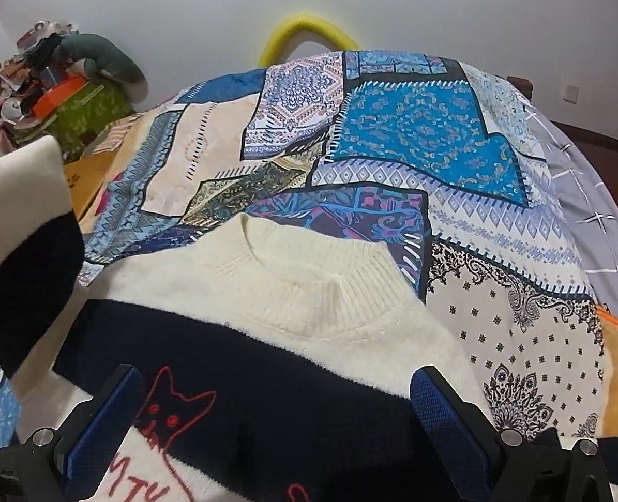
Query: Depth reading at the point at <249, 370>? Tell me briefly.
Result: Approximately 7.9 inches.
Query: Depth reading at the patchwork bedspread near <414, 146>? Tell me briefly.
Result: Approximately 15.2 inches.
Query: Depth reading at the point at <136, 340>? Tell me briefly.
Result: Approximately 9.1 inches.
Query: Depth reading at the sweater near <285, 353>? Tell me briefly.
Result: Approximately 8.0 inches.
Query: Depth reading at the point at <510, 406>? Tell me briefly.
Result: Approximately 8.1 inches.
